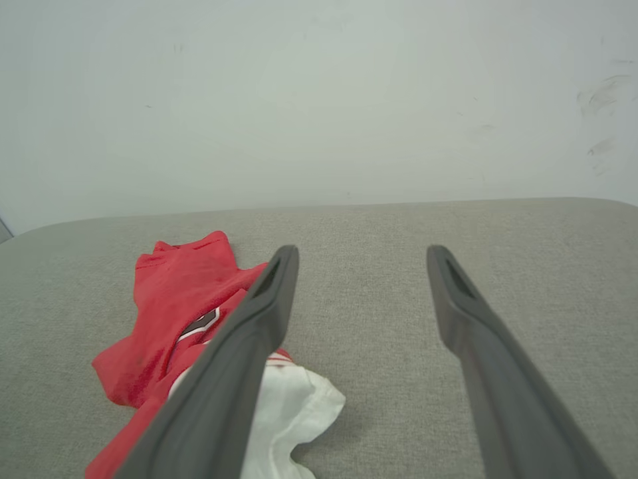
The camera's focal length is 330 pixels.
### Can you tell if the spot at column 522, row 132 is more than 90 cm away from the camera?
No.

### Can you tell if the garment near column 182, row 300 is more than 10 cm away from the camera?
Yes.

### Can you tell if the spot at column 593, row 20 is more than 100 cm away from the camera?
No.

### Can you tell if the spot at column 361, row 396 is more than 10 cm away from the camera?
Yes.

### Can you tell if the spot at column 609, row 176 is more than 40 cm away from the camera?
Yes.

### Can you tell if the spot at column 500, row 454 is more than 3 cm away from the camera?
Yes.

